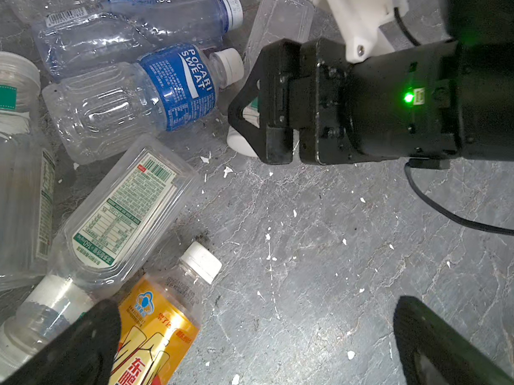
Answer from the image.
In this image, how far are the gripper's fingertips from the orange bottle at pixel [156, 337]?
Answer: 12.4 cm
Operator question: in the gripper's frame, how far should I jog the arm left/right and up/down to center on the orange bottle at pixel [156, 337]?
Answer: left 6.5 cm, then down 9.2 cm
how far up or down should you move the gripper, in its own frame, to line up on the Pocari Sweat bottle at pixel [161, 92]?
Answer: up 3.0 cm
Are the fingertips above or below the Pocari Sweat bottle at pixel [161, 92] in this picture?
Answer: below
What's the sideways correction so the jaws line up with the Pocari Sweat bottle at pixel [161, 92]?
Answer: left 7.4 cm
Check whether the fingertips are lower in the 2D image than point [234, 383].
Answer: no
